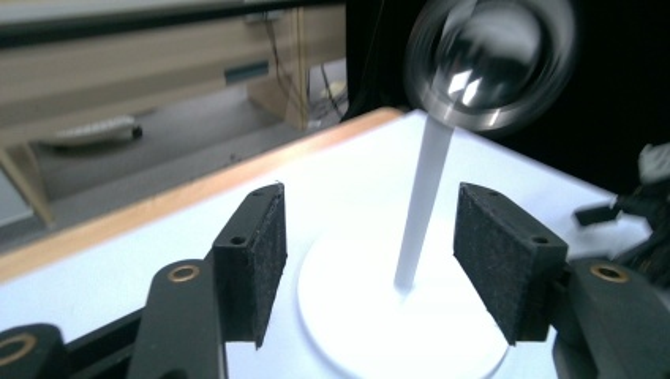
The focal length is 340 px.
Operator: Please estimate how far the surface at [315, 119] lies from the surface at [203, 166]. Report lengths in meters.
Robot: approximately 0.641 m
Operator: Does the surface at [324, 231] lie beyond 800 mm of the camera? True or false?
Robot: false
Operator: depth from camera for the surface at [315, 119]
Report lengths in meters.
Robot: approximately 1.858 m
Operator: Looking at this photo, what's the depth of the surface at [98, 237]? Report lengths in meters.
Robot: approximately 0.471 m
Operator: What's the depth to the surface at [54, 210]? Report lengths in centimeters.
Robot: approximately 130.3 cm
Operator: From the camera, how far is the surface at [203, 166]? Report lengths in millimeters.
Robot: approximately 1555 mm
